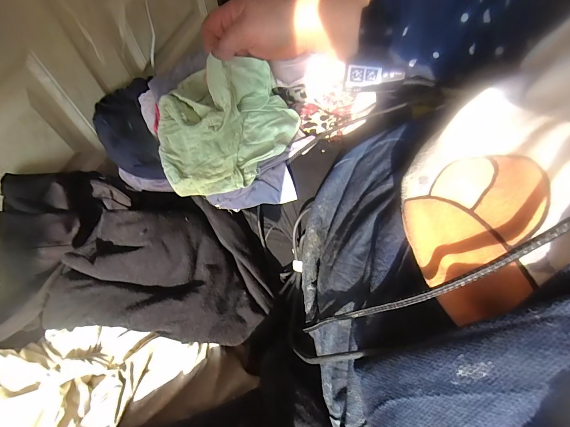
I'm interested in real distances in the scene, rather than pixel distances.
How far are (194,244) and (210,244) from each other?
0.066 feet

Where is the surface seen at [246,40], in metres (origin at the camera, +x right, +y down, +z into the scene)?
(-0.043, -0.191, 0.357)

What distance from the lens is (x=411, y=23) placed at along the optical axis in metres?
0.34

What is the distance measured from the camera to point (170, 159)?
1.502 feet

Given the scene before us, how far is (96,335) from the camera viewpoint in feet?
1.16

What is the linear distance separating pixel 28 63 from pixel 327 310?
1.497 ft

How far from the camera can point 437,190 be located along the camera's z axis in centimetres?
21.2

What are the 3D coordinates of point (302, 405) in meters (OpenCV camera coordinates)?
(0.015, 0.164, 0.276)

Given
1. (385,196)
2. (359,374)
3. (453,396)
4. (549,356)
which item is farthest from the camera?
(385,196)

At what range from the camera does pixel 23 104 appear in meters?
0.40

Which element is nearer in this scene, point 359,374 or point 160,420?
point 359,374

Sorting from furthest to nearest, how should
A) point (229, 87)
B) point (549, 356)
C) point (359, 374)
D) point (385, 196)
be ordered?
1. point (229, 87)
2. point (385, 196)
3. point (359, 374)
4. point (549, 356)

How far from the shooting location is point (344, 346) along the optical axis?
10.22 inches

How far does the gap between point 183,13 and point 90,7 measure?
0.23 m

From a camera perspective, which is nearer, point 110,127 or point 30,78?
point 30,78

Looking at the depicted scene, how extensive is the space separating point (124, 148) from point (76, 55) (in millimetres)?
145

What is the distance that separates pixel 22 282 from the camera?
0.42 m

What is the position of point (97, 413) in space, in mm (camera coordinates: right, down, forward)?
(-177, 190, 305)

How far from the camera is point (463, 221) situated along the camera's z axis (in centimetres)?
19.0

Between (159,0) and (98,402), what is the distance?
61.8 cm

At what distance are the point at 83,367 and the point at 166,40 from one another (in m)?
0.56

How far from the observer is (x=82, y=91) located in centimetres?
46.9
